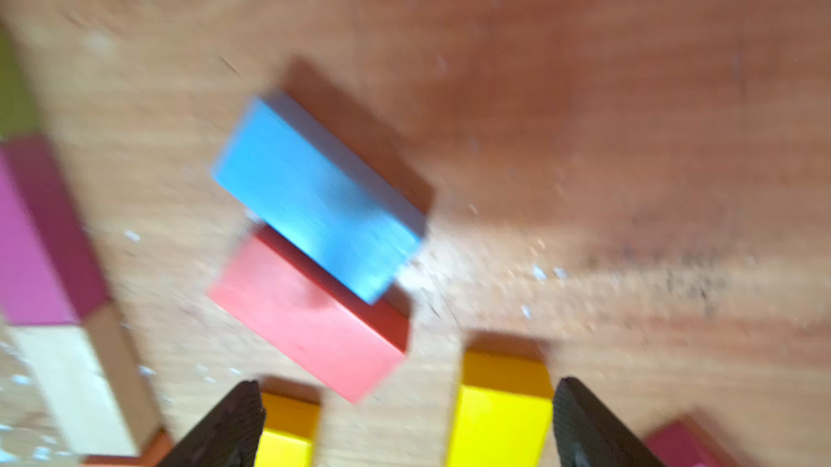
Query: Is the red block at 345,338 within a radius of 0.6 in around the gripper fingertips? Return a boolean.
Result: false
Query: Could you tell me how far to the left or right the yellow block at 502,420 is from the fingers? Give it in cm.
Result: For the yellow block at 502,420: 3.0 cm right.
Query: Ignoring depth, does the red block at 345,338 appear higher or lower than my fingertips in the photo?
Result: The red block at 345,338 is higher in the photo.
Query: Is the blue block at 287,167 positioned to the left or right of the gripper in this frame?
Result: Left for the blue block at 287,167.
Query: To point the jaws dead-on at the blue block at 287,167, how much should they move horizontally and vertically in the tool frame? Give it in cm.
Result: Move the gripper 3.5 cm left and 4.8 cm up.
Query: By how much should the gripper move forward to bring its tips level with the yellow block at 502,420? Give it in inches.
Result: Roughly 0.6 in ahead of the tips.
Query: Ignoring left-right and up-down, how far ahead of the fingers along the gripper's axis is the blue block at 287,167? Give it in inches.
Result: 1.2 in in the pointing direction.
